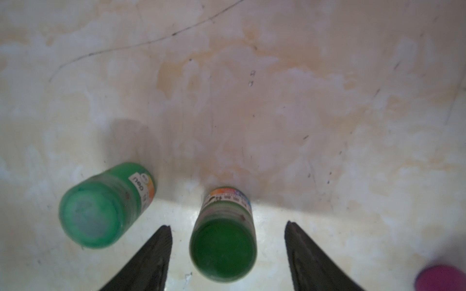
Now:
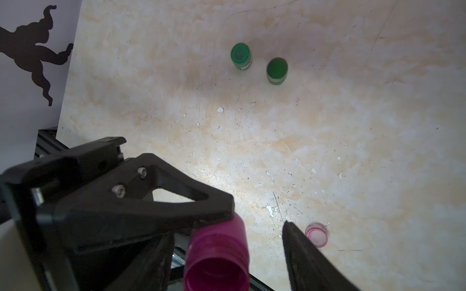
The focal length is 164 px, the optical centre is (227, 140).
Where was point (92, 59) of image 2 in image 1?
out of view
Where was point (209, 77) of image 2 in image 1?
[61, 235]
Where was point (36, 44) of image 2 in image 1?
out of view
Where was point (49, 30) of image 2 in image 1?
out of view
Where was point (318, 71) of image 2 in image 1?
[328, 189]
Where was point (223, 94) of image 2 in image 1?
[109, 267]
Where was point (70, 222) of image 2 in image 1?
moved
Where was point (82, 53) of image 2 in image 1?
out of view
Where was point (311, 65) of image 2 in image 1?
[306, 177]
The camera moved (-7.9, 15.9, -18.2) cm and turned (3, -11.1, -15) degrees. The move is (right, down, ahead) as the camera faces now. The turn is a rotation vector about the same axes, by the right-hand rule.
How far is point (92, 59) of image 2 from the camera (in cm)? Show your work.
Same point in image 1: out of view, so can't triangulate
Estimated depth ≈ 41.1 cm
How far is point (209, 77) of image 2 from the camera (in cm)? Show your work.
Same point in image 1: (61, 235)
Lens distortion: small, but non-square pixels can throw off triangulation
Estimated depth ≈ 32.7 cm
